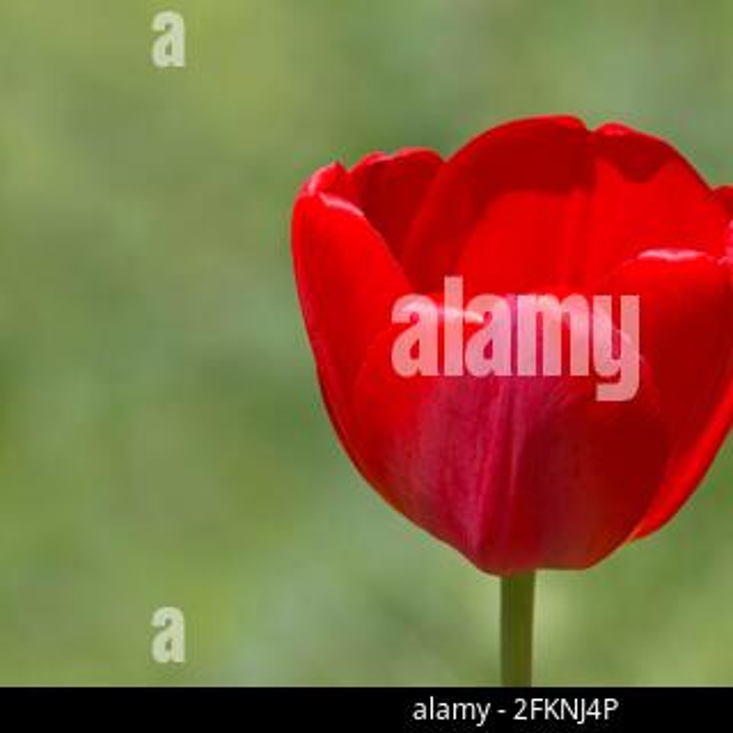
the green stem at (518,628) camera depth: 17.4 in
